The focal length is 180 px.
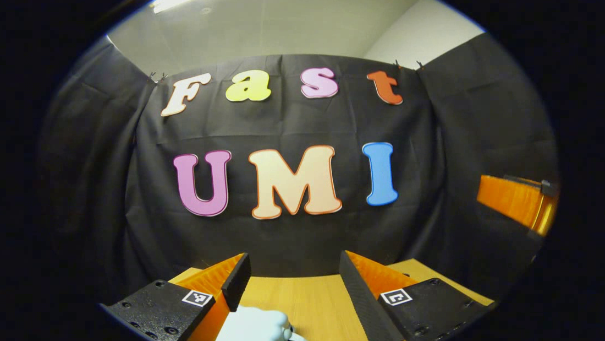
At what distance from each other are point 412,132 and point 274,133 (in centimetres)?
64.6

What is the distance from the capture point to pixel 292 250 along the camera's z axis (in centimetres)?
63.3

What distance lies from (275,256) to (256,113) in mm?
676

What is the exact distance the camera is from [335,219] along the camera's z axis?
2.157ft

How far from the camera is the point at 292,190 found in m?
0.655

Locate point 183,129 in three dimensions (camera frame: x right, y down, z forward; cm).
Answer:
(-54.8, -22.2, 66.1)

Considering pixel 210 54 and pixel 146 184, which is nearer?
pixel 146 184

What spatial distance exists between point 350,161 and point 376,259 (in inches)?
20.12

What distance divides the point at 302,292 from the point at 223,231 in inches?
16.32

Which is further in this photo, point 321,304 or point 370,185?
point 370,185

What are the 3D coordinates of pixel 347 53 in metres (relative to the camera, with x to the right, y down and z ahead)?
(0.674, -1.927, 1.962)

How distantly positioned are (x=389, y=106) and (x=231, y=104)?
72.8 cm

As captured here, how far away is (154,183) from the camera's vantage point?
0.633 m

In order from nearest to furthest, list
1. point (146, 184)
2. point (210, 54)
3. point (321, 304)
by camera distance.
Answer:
point (321, 304)
point (146, 184)
point (210, 54)

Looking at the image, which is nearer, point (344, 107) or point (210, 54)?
point (344, 107)

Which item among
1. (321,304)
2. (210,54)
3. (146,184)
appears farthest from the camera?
(210,54)

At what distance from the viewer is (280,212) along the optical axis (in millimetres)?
646

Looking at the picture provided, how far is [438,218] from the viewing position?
619mm

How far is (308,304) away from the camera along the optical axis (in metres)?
0.402

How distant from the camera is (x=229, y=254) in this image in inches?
24.31

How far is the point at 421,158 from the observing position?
2.272 feet

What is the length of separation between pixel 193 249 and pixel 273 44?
8.594ft

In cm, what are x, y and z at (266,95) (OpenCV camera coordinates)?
(-15.5, -37.9, 70.1)
